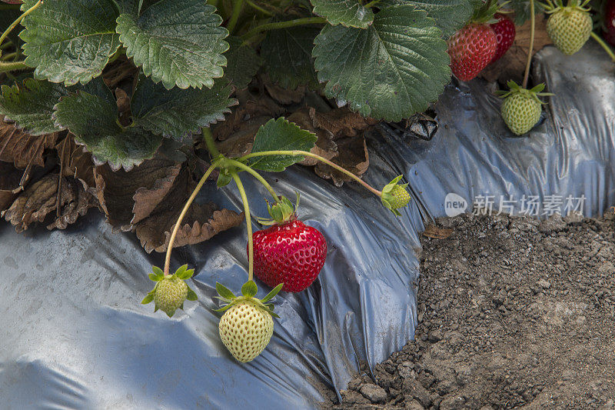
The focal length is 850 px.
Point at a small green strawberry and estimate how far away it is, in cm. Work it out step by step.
Pixel: (246, 321)
Endpoints: (244, 362), (247, 281)
Apparent size = sqrt((247 - 244)^2 + (362 - 281)^2) = 81 px
Actual size: about 3.8 cm
Depth = focal length * actual size / apparent size = 850 * 3.8 / 81 = 39.9 cm
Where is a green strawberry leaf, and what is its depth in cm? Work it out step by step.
Pixel: (385, 63)
Endpoints: (316, 68), (450, 60)
Apparent size = sqrt((450 - 316)^2 + (68 - 60)^2) = 134 px
Actual size: about 7.1 cm
Depth = focal length * actual size / apparent size = 850 * 7.1 / 134 = 45.0 cm
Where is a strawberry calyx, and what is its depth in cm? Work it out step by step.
Pixel: (246, 297)
Endpoints: (214, 296), (277, 294)
Apparent size = sqrt((277 - 214)^2 + (296 - 294)^2) = 63 px
Actual size: about 3.0 cm
Depth = focal length * actual size / apparent size = 850 * 3.0 / 63 = 40.5 cm
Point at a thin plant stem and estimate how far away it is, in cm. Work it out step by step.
Pixel: (320, 159)
Endpoints: (240, 158), (381, 193)
Apparent size = sqrt((381 - 240)^2 + (193 - 158)^2) = 145 px
Actual size: about 7.0 cm
Depth = focal length * actual size / apparent size = 850 * 7.0 / 145 = 41.0 cm
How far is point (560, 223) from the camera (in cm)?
53.3
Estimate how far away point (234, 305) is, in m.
0.403
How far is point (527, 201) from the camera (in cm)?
54.0
